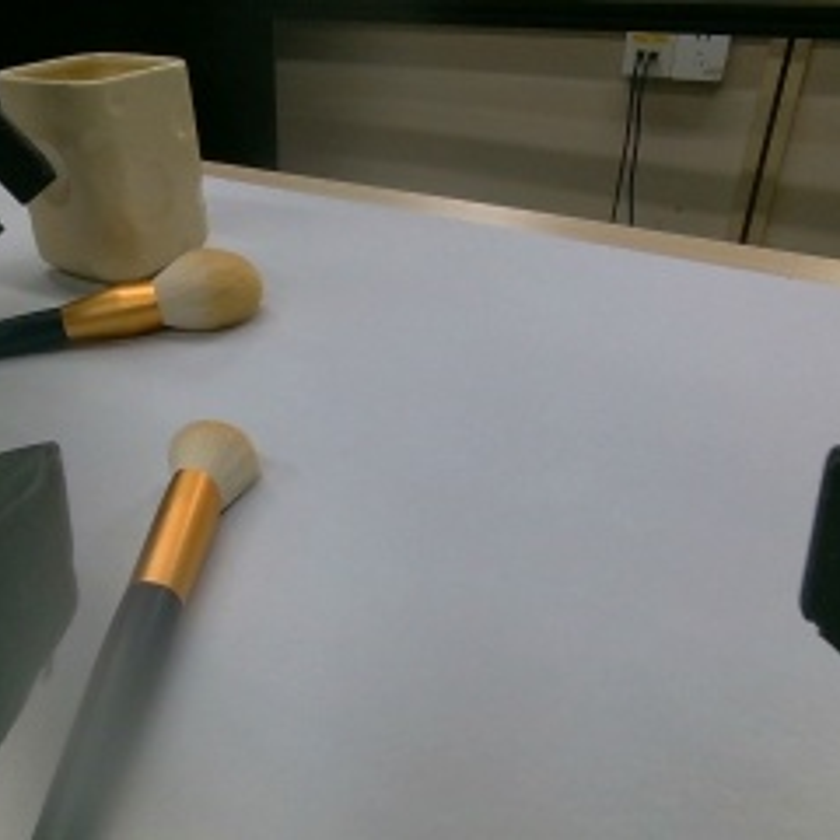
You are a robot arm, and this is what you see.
In a depth map coloured red for near and blue for far, would the gold ferrule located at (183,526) be redder than the cream ceramic cup? Answer: yes
If I poke the gold ferrule on its left side, will it slide toward the centre of the photo? Answer: yes
